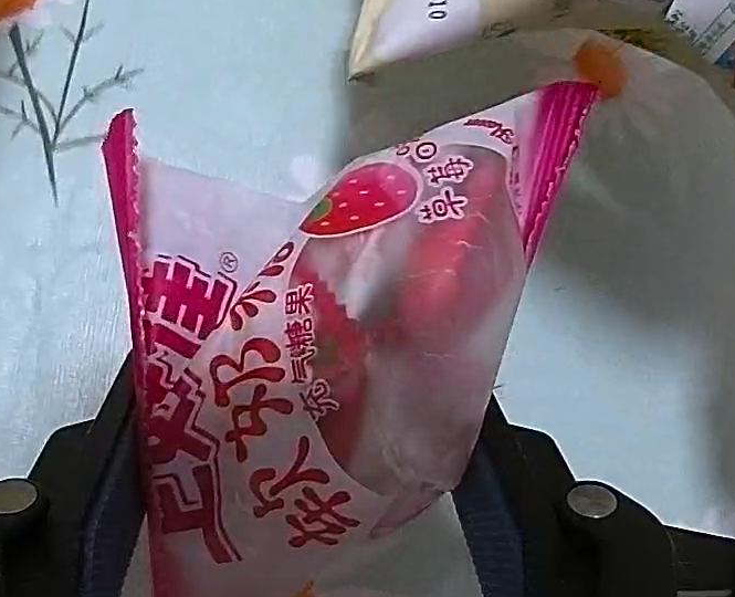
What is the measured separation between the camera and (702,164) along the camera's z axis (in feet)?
0.69

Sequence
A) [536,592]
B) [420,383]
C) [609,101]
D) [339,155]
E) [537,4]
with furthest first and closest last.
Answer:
[609,101] > [339,155] > [537,4] > [420,383] > [536,592]

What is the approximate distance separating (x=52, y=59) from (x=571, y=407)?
0.559 feet

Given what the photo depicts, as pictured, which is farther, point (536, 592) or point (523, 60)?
point (523, 60)

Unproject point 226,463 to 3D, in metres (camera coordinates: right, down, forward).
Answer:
(-0.020, 0.024, 0.094)

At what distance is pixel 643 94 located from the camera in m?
0.21

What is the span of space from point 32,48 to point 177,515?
134 mm

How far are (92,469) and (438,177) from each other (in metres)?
0.06

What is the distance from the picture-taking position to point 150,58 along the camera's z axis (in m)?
0.17

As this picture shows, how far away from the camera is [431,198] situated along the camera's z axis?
0.10 meters

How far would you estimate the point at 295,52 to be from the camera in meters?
0.18

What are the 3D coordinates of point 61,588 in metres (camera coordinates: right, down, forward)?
(-0.033, 0.033, 0.065)

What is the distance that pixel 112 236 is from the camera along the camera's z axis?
0.16 meters

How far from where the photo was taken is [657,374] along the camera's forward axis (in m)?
0.19

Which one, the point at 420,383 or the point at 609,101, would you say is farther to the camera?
the point at 609,101

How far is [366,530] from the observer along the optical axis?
96 millimetres

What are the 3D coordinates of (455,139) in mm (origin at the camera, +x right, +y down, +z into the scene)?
(14, -24, 104)

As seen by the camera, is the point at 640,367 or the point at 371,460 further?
the point at 640,367

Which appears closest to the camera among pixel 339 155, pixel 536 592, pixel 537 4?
pixel 536 592

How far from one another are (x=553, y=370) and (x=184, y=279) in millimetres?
117

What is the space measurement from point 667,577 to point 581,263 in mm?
133

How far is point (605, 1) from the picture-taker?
0.11m
